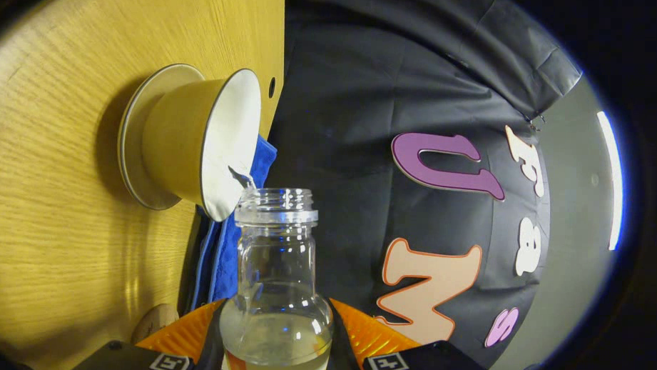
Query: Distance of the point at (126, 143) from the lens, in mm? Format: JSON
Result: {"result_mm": 65}
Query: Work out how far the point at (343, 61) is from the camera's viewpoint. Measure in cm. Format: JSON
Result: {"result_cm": 54.7}
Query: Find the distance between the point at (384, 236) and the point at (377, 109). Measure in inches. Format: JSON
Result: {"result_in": 15.1}
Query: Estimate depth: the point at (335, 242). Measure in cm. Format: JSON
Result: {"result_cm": 49.3}
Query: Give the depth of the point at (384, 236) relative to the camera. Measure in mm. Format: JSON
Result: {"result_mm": 507}
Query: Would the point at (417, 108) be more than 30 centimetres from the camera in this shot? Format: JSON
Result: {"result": true}
